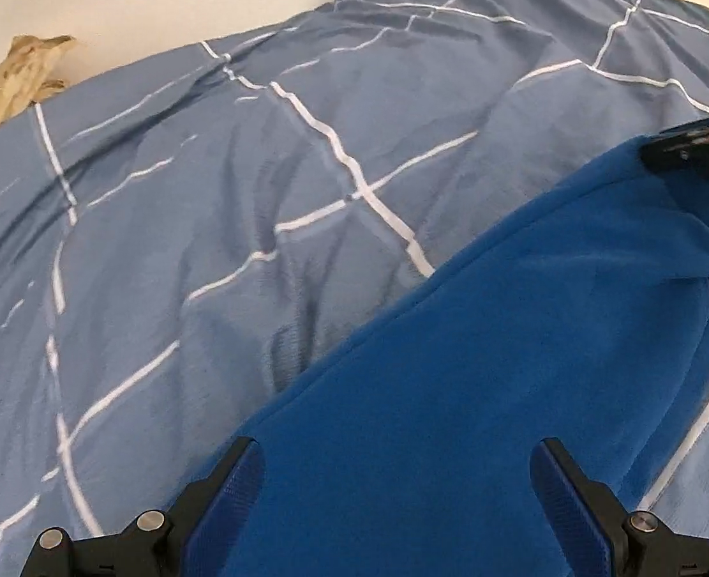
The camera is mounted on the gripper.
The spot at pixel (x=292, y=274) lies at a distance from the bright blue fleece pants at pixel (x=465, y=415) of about 14 cm.
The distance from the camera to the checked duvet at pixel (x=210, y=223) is 30 cm.
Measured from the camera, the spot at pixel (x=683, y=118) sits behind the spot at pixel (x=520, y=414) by 8 cm.
